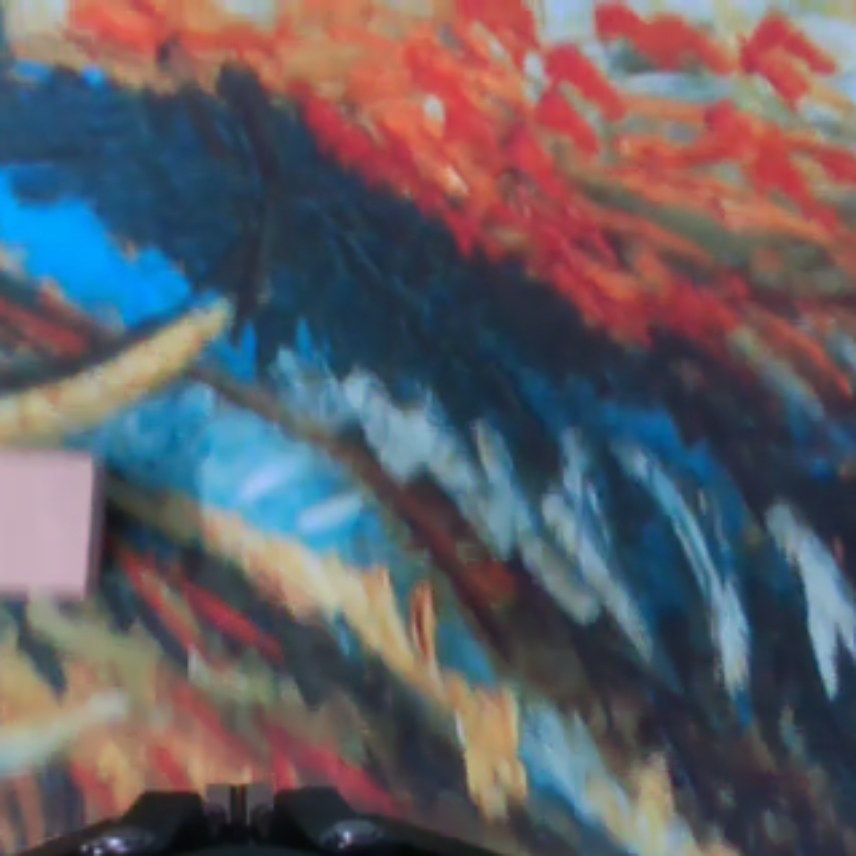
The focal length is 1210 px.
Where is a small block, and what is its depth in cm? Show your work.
Location: (28, 500)
Edge pixels: (28, 452), (28, 594)
Apparent size = 594 - 452 = 142 px
True size ≈ 3.2 cm
Distance from the camera = focal length × true size / apparent size = 1210 × 3.2 / 142 = 27.3 cm
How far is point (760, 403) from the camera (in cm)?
29.6
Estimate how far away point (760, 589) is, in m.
0.298
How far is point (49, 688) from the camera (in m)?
0.297
